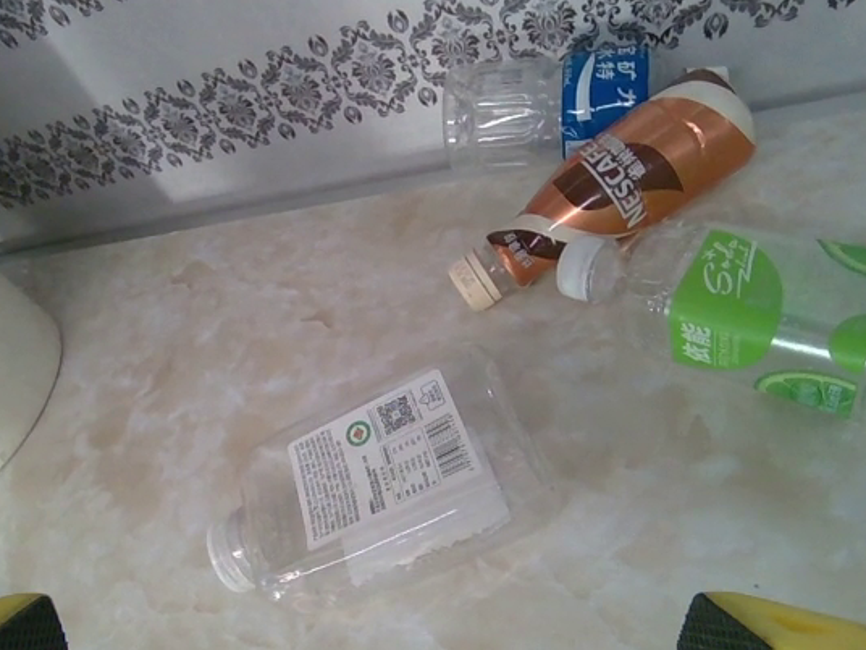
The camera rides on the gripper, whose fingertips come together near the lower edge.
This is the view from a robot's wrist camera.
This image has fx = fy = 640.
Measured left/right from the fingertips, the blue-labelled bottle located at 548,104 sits 10.5 cm right.
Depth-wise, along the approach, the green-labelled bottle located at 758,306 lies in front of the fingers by 16.6 cm.
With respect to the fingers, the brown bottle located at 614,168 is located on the right.
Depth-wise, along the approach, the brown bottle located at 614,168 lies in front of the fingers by 26.4 cm.
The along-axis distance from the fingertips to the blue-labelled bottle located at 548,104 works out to 33.5 cm.
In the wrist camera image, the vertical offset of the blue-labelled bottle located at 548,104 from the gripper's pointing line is 5.9 cm up.
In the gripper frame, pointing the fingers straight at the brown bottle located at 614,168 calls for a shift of 12.3 cm right and 3.2 cm up.
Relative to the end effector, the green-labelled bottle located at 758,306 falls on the right.
